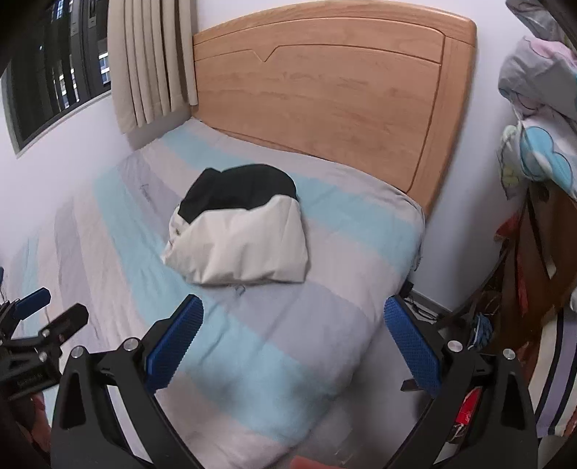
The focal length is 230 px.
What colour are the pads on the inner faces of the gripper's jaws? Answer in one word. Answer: Blue
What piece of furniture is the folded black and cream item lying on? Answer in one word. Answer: Bed
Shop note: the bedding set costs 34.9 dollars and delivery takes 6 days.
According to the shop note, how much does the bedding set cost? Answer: 34.9 dollars
distance from camera to the wooden headboard near (326, 92)? Answer in centimetres. Answer: I'd estimate 57.4 cm.
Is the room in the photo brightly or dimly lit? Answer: The room is brightly lit.
